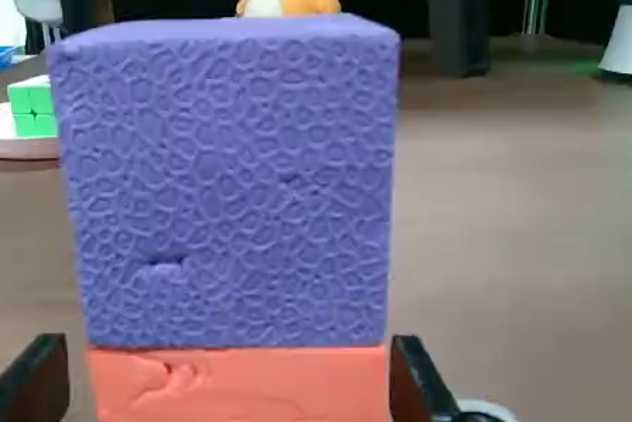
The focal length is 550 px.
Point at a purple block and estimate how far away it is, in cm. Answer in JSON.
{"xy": [232, 181], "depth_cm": 9.9}
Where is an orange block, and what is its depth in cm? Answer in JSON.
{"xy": [239, 419], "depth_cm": 11.2}
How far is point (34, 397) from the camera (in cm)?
11.9
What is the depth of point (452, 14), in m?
0.220
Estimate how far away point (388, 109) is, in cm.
9.5
